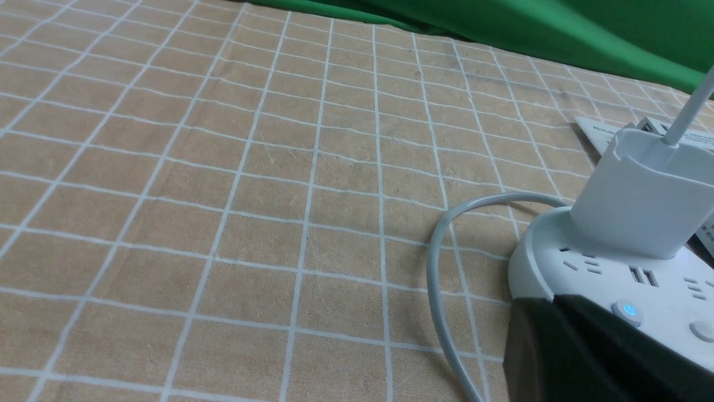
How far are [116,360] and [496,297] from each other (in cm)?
20.6

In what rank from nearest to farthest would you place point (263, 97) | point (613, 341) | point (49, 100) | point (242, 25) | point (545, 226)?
point (613, 341), point (545, 226), point (49, 100), point (263, 97), point (242, 25)

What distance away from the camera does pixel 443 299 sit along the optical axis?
0.958ft

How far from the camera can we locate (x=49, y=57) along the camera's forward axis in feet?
1.381

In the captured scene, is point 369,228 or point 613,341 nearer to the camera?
point 613,341

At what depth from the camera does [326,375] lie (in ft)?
0.794

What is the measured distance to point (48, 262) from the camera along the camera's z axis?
0.264 metres

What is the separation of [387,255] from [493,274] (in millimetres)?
68

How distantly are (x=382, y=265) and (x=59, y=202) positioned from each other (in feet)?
0.638

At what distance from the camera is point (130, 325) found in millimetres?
244

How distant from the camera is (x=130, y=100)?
1.292 feet

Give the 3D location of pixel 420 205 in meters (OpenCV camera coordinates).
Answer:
(0.043, -0.001, 0.358)

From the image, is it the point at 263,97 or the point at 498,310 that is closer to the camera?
the point at 498,310

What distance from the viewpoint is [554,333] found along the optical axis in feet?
0.327

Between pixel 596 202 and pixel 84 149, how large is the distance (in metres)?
0.329

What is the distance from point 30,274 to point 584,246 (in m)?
0.306

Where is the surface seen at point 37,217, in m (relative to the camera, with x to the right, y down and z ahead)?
(-0.182, 0.006, 0.286)

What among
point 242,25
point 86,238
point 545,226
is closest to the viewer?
point 86,238

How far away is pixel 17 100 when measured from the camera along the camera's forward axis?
0.368 m

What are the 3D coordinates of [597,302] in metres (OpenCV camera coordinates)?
(0.126, 0.050, 0.268)

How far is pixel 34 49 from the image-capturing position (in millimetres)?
426

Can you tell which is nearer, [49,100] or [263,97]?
[49,100]

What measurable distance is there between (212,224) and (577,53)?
0.513 metres
